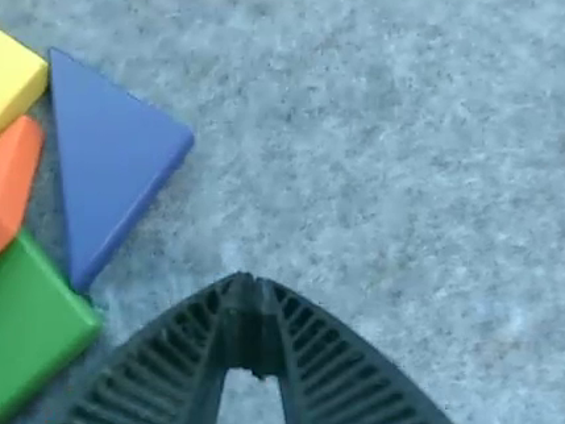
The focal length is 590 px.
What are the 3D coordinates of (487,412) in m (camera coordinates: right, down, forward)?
(0.050, 0.049, 0.147)

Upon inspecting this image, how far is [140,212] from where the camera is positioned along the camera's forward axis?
14.8cm

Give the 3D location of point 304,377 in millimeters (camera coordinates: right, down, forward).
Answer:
(4, 26, 97)

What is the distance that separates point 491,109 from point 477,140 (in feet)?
0.03

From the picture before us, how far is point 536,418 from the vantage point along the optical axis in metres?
0.15

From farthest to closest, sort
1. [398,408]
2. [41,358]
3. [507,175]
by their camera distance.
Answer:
1. [507,175]
2. [41,358]
3. [398,408]

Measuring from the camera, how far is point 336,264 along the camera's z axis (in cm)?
15.5

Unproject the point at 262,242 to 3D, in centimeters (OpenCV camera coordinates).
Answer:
(-0.5, 0.8, 15.6)

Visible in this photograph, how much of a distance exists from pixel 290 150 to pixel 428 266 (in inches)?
1.89

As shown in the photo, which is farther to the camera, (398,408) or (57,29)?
(57,29)

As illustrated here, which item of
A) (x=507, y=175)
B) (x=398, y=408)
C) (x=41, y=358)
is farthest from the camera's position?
(x=507, y=175)

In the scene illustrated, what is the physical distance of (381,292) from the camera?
6.05 inches

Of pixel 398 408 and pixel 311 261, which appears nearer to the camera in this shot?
pixel 398 408

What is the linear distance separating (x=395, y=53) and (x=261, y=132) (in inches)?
1.81

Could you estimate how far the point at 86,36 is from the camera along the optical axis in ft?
0.55

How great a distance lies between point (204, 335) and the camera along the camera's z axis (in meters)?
0.11

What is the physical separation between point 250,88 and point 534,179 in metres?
0.08

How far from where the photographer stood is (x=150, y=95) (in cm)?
16.4

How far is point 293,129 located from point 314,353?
0.08m

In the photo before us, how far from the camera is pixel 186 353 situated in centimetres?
10.4

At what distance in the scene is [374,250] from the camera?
0.512 feet

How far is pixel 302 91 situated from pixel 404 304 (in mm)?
64
